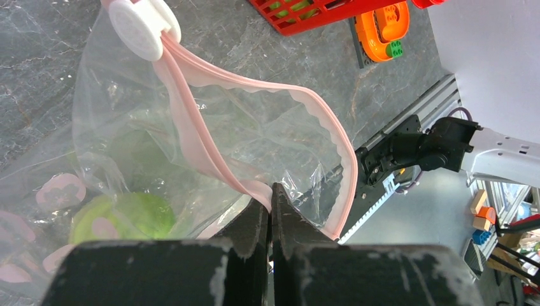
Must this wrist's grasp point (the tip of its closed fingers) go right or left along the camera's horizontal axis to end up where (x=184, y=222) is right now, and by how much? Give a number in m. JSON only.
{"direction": "left", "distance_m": 0.115}

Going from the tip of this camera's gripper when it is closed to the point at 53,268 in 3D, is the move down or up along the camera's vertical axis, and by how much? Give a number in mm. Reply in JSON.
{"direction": "down", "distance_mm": 103}

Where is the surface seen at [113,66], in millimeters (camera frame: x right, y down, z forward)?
(-181, -98, 306)

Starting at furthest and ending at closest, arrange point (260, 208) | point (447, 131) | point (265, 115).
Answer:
point (447, 131)
point (265, 115)
point (260, 208)

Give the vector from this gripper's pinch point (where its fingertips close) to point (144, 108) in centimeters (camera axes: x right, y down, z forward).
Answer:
(-15.3, -7.3, 17.8)

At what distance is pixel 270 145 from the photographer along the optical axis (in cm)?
43.2

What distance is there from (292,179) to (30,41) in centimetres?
35.9

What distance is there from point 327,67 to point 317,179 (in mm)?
195

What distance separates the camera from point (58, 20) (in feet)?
0.92

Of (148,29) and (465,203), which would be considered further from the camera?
(465,203)

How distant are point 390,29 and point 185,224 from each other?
49.6 centimetres

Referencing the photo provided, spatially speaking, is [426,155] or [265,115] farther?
[426,155]

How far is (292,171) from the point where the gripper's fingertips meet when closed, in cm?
30.3

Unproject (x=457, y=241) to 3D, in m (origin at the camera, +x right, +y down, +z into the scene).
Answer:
(0.503, 0.242, 0.749)

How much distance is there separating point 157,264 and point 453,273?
0.03 m

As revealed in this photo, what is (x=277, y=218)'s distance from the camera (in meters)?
0.10

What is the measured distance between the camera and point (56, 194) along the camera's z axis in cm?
28.8

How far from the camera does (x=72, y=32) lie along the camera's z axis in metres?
0.29

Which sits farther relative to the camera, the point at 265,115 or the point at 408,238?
the point at 408,238

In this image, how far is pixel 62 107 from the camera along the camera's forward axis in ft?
0.94

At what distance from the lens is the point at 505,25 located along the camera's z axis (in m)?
0.58

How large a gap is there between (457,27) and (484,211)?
1.679 feet

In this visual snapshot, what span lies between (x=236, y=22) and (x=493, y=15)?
566 millimetres

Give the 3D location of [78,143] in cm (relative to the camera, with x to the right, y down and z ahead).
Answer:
(-21.2, -1.2, 29.6)

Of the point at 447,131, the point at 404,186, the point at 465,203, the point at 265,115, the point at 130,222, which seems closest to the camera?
the point at 130,222

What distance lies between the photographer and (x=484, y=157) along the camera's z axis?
0.42 metres

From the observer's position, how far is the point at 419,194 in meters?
0.64
